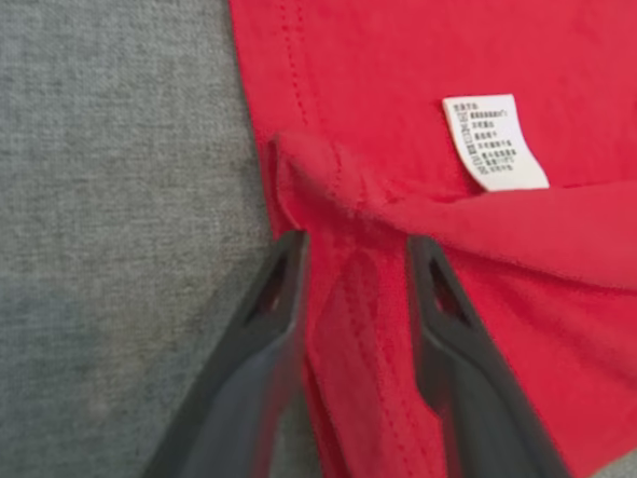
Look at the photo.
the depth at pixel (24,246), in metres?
0.097 m
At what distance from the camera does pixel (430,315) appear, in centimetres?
8.2 cm
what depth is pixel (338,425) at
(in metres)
0.113 m
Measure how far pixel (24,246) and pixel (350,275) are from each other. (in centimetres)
6.6 cm
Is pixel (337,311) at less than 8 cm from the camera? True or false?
false
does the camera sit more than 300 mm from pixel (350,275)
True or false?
false
